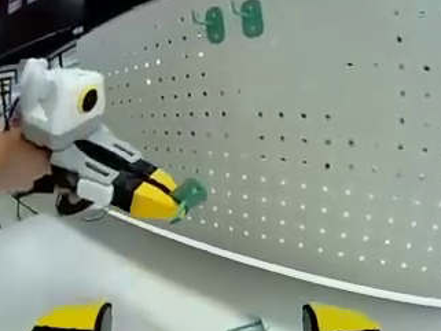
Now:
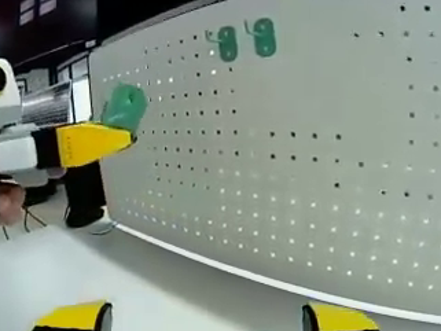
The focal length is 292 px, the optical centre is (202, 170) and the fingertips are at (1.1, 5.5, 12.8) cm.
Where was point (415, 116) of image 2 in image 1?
[406, 96]
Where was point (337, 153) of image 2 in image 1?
[327, 134]
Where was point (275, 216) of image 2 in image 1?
[265, 197]
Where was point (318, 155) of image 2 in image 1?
[307, 136]
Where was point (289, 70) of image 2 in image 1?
[278, 51]
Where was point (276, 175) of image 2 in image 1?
[266, 156]
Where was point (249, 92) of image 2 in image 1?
[237, 74]
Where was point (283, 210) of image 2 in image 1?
[273, 192]
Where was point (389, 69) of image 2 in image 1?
[380, 49]
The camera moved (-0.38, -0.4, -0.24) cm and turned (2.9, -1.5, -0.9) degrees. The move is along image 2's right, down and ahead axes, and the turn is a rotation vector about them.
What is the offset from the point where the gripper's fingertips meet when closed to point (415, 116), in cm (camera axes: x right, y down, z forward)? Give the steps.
In image 1: (406, 96)
Lens distortion: too large to triangulate
Depth by eye ~ 21.5 cm
Right of the camera ~ 19.9 cm
Down from the camera ~ -5.0 cm
Offset = (right, down, depth) - fingertips = (19.9, -5.0, 21.5) - (1.1, 5.5, 12.8) = (18.8, -10.5, 8.7) cm
Would closing now pinch that exact spot? no
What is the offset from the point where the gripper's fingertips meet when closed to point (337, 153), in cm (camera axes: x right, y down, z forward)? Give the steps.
In image 1: (327, 134)
Lens distortion: too large to triangulate
Depth by eye ~ 27.8 cm
Right of the camera ~ 13.9 cm
Down from the camera ~ -1.8 cm
Offset = (right, down, depth) - fingertips = (13.9, -1.8, 27.8) - (1.1, 5.5, 12.8) = (12.8, -7.3, 15.0) cm
Would closing now pinch that exact spot? no
